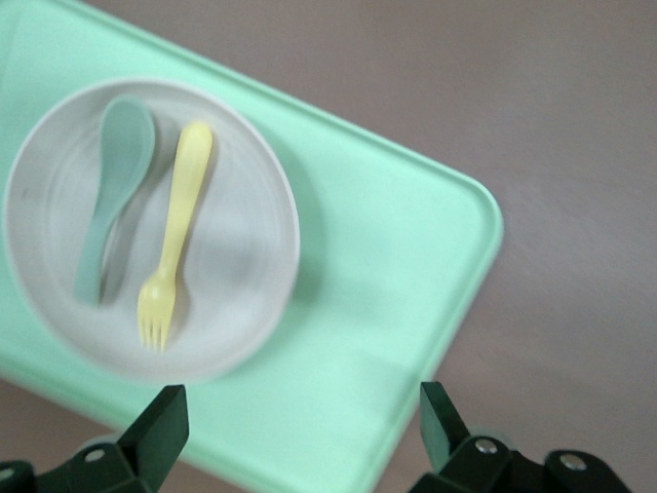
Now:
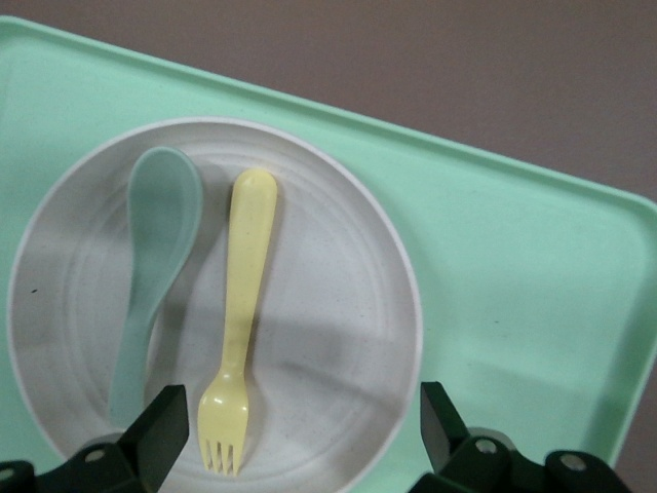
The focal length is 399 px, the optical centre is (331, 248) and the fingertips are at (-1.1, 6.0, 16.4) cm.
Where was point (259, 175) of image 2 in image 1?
[200, 128]
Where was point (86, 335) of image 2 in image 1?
[61, 232]
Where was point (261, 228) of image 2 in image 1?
[197, 167]
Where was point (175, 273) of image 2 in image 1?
[130, 193]
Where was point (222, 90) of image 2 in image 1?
[180, 59]
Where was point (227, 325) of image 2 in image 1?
[166, 238]
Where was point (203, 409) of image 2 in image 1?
[142, 297]
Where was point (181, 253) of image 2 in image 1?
[136, 178]
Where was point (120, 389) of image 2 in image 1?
[83, 276]
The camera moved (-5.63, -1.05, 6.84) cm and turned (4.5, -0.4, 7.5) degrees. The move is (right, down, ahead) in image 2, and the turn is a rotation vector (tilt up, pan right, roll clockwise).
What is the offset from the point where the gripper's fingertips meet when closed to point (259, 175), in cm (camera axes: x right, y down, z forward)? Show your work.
Match in image 1: (200, 128)
Lens distortion: small
Corrected for the turn = (200, 128) rotated by (-4.5, 0.4, -7.5) degrees = (193, 179)
Disparity in x = 193 - 259 = -66 px
Pixels from centre = 193 - 331 = -138 px
Depth = (focal length * move right - pixels from centre * move ahead) / disparity = (399 * (-5.63) - (-138) * 6.84) / (-66) = (-2246.37 - (-943.92)) / (-66) = -1302.45 / (-66) = 19.7 cm
Right of the camera = (x - centre x) * depth / focal length = (259 - 331) * 19.7 / 399 = -3.6 cm
Down from the camera = (y - centre y) * depth / focal length = (175 - 248) * 19.7 / 399 = -3.6 cm
Offset = (right, down, depth) - fingertips = (-3.6, -3.6, 19.7) - (-1.1, 6.0, 16.4) = (-2.5, -9.6, 3.3) cm
Between the fingers? no
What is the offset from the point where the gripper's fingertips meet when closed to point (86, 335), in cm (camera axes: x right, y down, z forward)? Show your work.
Match in image 1: (61, 232)
Lens distortion: small
Corrected for the turn = (61, 232) rotated by (-4.5, 0.4, -7.5) degrees = (66, 298)
Disparity in y = 298 - 335 = -37 px
Pixels from centre = 298 - 248 = 50 px
Depth = (focal length * move down - pixels from centre * move ahead) / disparity = (399 * (-1.05) - 50 * 6.84) / (-37) = (-418.95 - 342) / (-37) = -760.95 / (-37) = 20.6 cm
Right of the camera ≈ -12.8 cm
Down from the camera ≈ 4.6 cm
Offset = (right, down, depth) - fingertips = (-12.8, 4.6, 20.6) - (-1.1, 6.0, 16.4) = (-11.7, -1.4, 4.2) cm
Between the fingers? no
